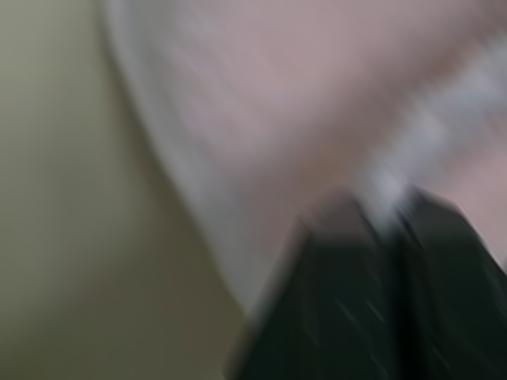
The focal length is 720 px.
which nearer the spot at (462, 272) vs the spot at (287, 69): the spot at (462, 272)
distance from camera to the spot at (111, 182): 0.18 m
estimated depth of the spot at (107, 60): 0.19 m
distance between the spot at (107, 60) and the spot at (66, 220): 0.04 m
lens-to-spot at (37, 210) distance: 0.18 m
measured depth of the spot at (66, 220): 0.18 m
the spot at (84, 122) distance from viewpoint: 0.19 m
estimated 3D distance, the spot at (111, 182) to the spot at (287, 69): 0.05 m
